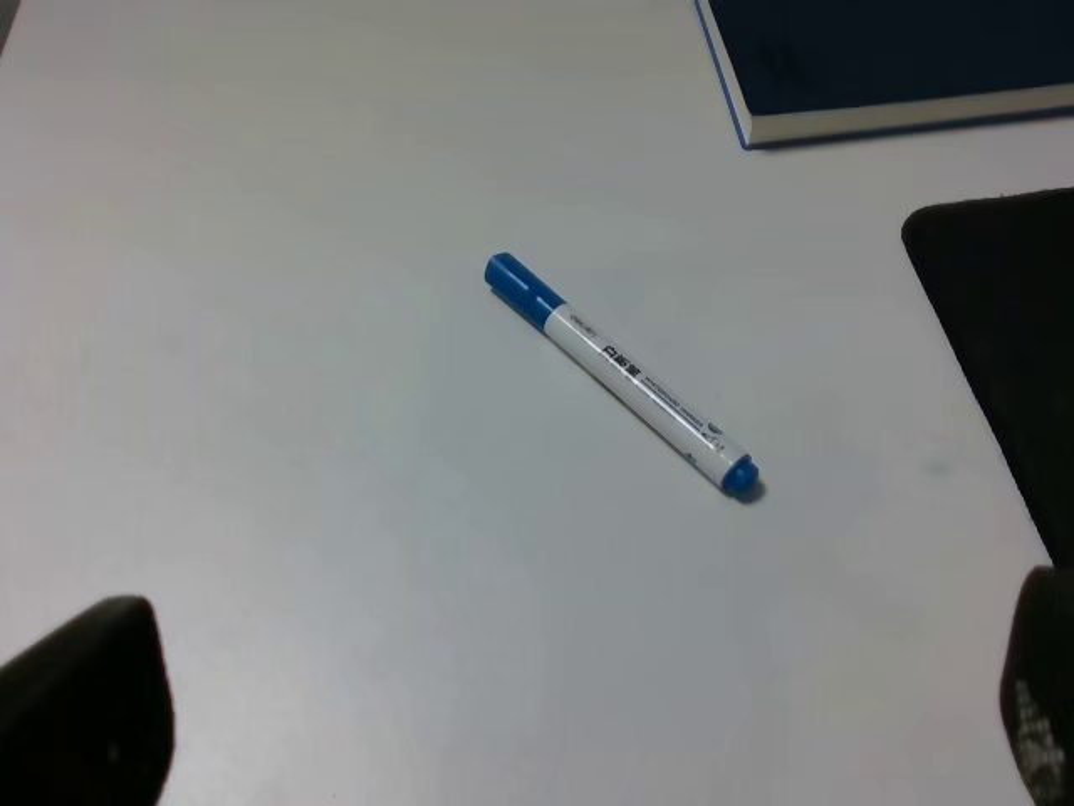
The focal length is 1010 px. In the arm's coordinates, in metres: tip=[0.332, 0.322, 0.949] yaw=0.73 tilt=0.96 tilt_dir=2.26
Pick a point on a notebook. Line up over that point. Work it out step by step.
Notebook: at (811, 68)
Going straight down, the gripper lands: below the picture
Error right in the picture ≈ 0.135 m
Error up in the picture ≈ 0.342 m
Picture right, in the arm's axes = (cos(yaw), sin(yaw)) = (cos(0.73), sin(0.73)) = (0.745, 0.667)
Picture up, in the arm's axes = (-sin(yaw), cos(yaw)) = (-0.667, 0.745)
Move = error right × picture right + error up × picture up = 0.135 × (0.745, 0.667) + 0.342 × (-0.667, 0.745) = (-0.128, 0.345) m
Target = tip + move = (0.332, 0.322) + (-0.128, 0.345) = (0.204, 0.667) m
Length of the move = √((-0.128)² + 0.345²) = 0.368 m
Lined up before moving (within 0.02 m)? 0.368 ≥ 0.02, so no
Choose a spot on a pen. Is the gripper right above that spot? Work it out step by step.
Pen: at (643, 393)
Going straight down, the gripper lands: below the picture
Error right in the picture ≈ 0.045 m
Error up in the picture ≈ 0.163 m
Picture right, in the arm's axes = (cos(yaw), sin(yaw)) = (cos(0.73), sin(0.73)) = (0.745, 0.667)
Picture up, in the arm's axes = (-sin(yaw), cos(yaw)) = (-0.667, 0.745)
Move = error right × picture right + error up × picture up = 0.045 × (0.745, 0.667) + 0.163 × (-0.667, 0.745) = (-0.075, 0.151) m
Target = tip + move = (0.332, 0.322) + (-0.075, 0.151) = (0.257, 0.473) m
Length of the move = √((-0.075)² + 0.151²) = 0.169 m
Lined up (within 0.02 m)? 0.169 ≥ 0.02, so no
